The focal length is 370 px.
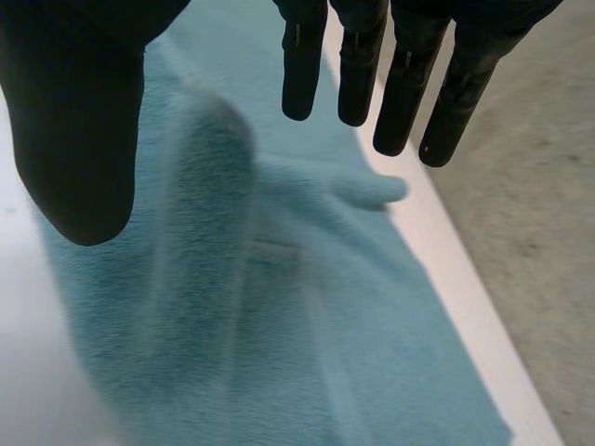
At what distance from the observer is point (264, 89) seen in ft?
1.339

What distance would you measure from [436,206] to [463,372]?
255mm

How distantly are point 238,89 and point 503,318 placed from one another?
0.438 m

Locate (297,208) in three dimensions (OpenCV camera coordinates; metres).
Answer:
(0.003, -0.010, 0.338)

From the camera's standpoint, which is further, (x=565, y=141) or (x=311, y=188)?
(x=565, y=141)

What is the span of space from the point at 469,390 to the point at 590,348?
0.191 meters

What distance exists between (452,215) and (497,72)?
216mm

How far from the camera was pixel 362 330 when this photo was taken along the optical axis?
301mm

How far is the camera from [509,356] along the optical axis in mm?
442

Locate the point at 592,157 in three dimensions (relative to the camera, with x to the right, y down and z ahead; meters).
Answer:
(0.358, -0.075, 0.435)

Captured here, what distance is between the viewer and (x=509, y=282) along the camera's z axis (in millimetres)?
481

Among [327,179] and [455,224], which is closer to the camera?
[327,179]

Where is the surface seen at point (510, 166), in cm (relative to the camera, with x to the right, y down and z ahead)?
(29.7, -7.3, 49.9)

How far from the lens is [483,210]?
0.517 meters

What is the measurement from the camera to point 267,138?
37.5cm

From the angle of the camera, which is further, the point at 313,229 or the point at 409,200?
the point at 409,200

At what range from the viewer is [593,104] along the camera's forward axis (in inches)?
17.41

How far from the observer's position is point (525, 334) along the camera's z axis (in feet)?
1.510

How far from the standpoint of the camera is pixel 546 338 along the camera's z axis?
0.445m

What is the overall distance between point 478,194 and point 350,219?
0.864 feet

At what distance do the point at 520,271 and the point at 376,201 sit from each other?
0.223 meters
